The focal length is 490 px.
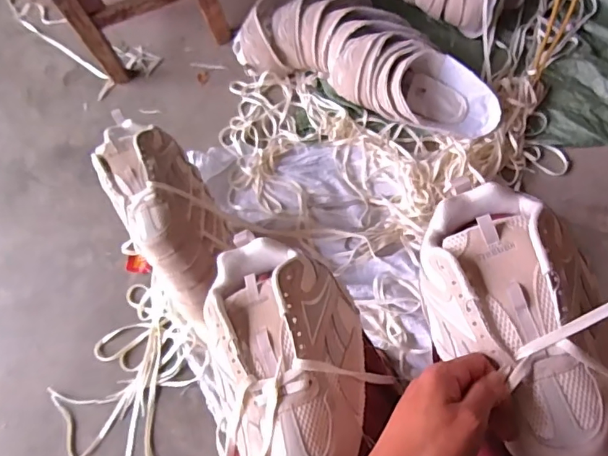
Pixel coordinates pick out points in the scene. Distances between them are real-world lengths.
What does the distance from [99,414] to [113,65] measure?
0.781m

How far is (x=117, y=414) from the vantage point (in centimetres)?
95.4

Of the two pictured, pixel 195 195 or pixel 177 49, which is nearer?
pixel 195 195

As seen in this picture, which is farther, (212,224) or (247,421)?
(212,224)

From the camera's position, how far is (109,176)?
84.7cm

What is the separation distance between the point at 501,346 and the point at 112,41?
1.254 m

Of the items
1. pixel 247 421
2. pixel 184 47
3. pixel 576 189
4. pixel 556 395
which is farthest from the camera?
pixel 184 47

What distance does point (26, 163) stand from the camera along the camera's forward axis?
1.224 m

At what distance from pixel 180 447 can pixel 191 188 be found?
1.523 ft

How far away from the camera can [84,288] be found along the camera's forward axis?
3.563 ft

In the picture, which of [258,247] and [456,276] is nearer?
[456,276]

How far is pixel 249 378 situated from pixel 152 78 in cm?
102.2

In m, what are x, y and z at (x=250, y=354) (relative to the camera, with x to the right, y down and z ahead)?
(-0.047, 0.116, 0.456)

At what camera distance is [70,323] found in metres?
1.061

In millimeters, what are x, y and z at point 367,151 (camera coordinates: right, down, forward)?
(144, -169, 1083)

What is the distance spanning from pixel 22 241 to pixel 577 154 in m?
1.238

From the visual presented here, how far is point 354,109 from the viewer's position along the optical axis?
1129 mm

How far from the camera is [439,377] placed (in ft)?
1.159

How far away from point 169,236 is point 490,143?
2.256 ft

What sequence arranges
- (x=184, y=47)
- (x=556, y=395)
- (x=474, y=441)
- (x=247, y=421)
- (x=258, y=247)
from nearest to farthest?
1. (x=474, y=441)
2. (x=556, y=395)
3. (x=247, y=421)
4. (x=258, y=247)
5. (x=184, y=47)

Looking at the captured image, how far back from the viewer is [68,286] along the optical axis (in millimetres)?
1102

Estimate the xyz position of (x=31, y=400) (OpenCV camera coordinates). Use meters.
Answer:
(-0.509, 0.329, 1.000)

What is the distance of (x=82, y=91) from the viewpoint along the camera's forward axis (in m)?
1.300
